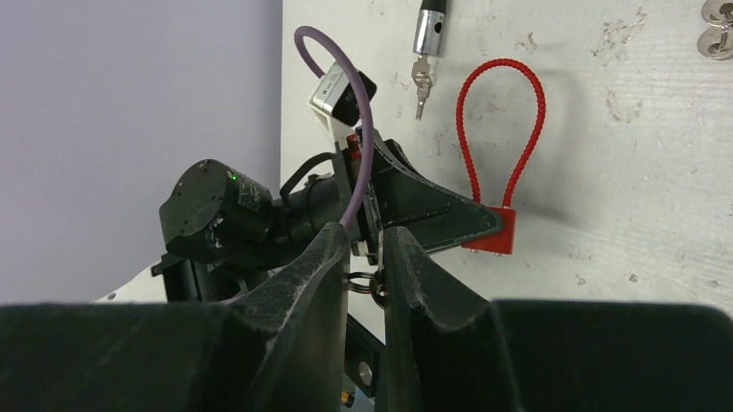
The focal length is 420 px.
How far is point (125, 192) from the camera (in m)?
0.68
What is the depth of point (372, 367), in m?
0.53
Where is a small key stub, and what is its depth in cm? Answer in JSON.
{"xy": [720, 43], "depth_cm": 22.5}
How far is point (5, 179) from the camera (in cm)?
58.7
